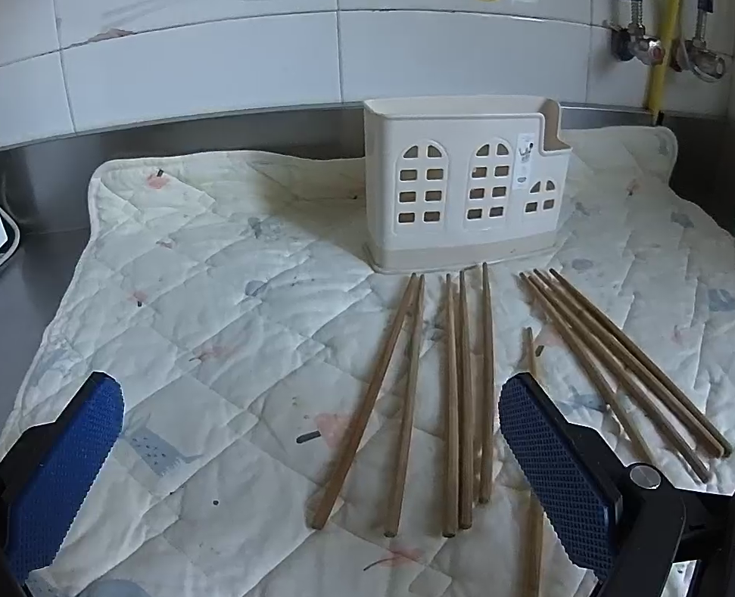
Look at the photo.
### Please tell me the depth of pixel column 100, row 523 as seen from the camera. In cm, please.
Pixel column 100, row 523 sits about 20 centimeters away.

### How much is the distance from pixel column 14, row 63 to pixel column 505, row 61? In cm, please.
It comes to 61 centimeters.

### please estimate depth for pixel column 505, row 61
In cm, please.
Looks like 50 centimeters.

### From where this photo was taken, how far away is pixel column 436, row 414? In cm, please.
I'd say 29 centimeters.

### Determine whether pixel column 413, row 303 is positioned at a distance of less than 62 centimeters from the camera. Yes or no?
yes

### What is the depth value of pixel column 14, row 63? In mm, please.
It's about 389 millimeters away.

